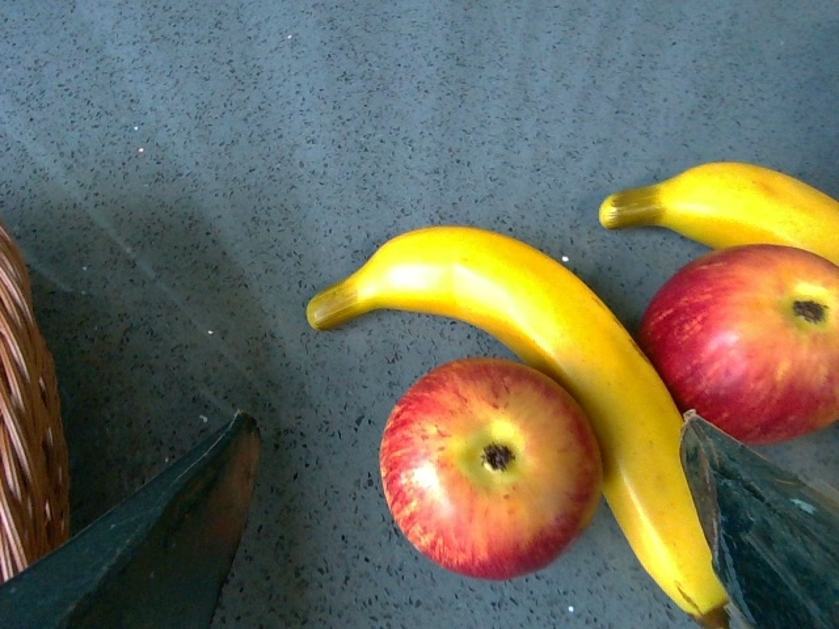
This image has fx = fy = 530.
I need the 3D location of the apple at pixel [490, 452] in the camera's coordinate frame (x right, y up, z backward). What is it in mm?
[21, -37, -150]

